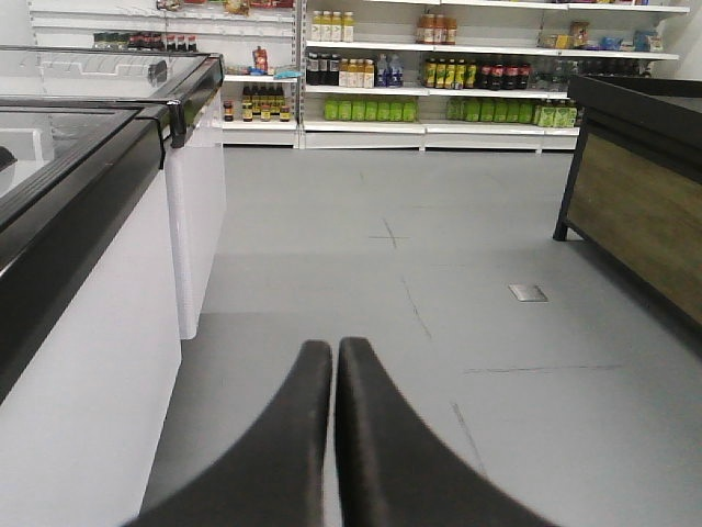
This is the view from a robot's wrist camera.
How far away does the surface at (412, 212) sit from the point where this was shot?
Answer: 2.84 m
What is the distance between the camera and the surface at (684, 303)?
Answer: 1.79 m
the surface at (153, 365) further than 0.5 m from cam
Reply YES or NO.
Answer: YES
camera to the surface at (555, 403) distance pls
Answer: 1.52 m
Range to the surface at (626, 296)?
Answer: 2.10 m
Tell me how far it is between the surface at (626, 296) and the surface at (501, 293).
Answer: 0.48 m
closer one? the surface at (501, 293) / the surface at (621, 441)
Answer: The surface at (621, 441)
